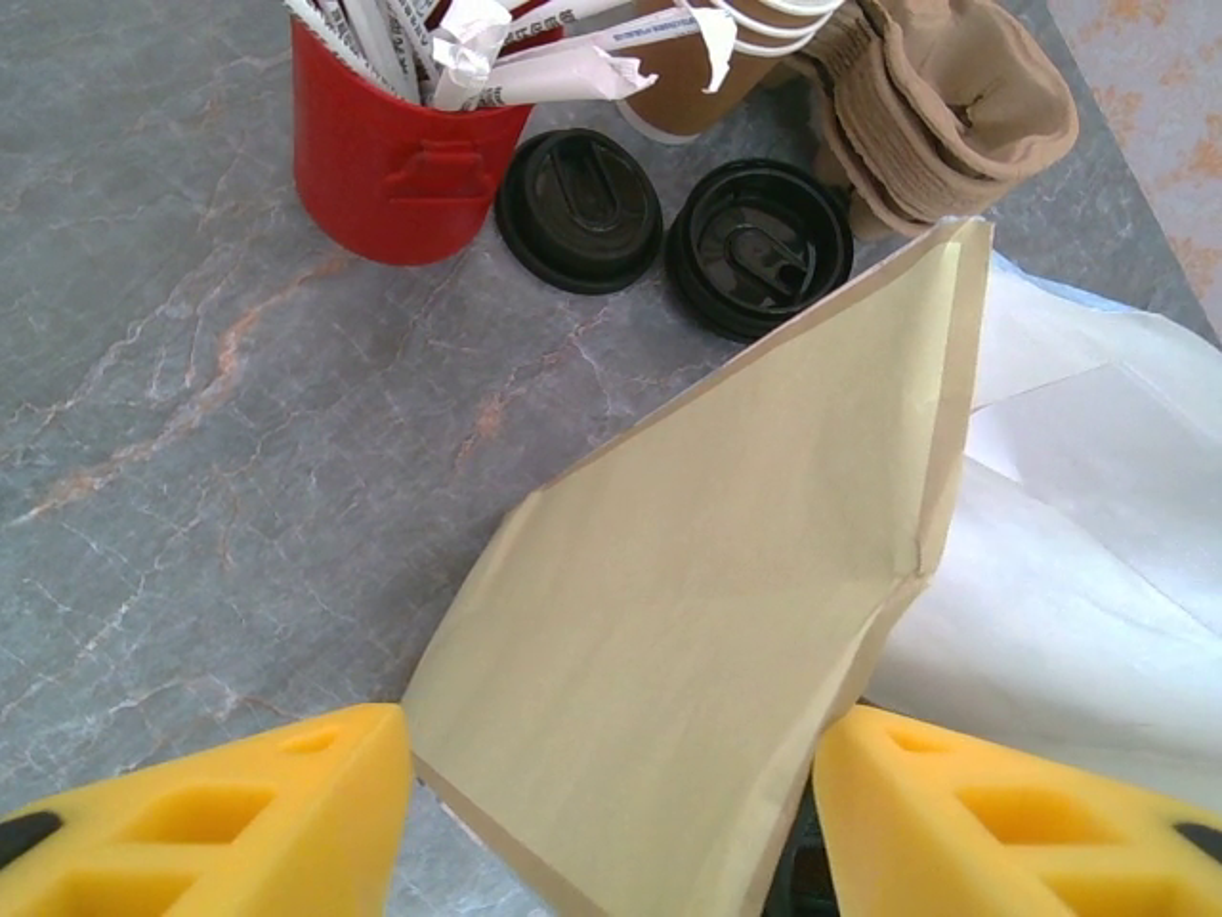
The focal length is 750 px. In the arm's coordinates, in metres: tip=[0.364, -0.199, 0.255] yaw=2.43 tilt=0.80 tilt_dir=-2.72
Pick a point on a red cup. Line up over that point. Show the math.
Red cup: at (396, 176)
Where the gripper would land: (387, 683)
Error right in the picture ≈ -0.017 m
Error up in the picture ≈ 0.181 m
Picture right, in the arm's axes = (cos(yaw), sin(yaw)) = (cos(2.43), sin(2.43)) = (-0.757, 0.653)
Picture up, in the arm's axes = (-sin(yaw), cos(yaw)) = (-0.653, -0.757)
Move = error right × picture right + error up × picture up = -0.017 × (-0.757, 0.653) + 0.181 × (-0.653, -0.757) = (-0.105, -0.148) m
Goal = tip + move = (0.364, -0.199) + (-0.105, -0.148) = (0.259, -0.347) m
Distance to move = √((-0.105)² + (-0.148)²) = 0.181 m
Lined up already (within 0.02 m)? 0.181 ≥ 0.02, so no
